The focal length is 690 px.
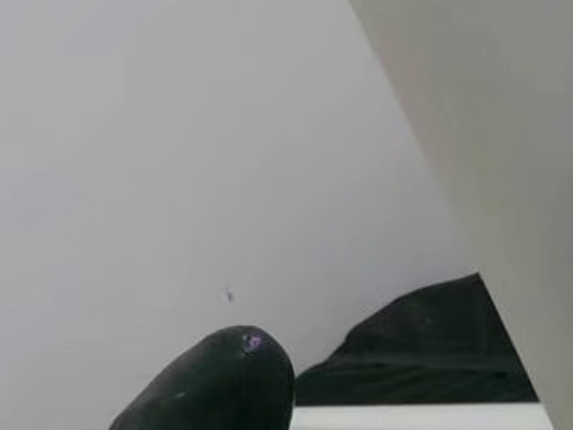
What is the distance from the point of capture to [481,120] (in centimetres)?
9.1

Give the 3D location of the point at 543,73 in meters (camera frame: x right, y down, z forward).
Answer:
(0.035, -0.019, 0.090)

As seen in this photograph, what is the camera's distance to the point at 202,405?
83 millimetres

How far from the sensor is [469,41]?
3.46 inches

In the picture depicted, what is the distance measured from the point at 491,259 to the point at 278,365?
0.114ft

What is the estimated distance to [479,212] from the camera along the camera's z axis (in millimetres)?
96

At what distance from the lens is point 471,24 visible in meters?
0.09

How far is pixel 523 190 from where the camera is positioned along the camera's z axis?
0.302ft

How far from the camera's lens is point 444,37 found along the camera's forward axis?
88mm

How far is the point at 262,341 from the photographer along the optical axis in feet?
0.33

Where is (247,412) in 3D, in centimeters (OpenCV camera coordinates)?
(-0.5, 2.5, 8.8)

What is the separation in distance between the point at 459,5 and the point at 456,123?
0.01 meters

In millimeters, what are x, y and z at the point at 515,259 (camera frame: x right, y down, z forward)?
(33, 6, 95)

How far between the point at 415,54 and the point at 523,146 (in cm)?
1.9

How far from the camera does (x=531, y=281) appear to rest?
0.10m
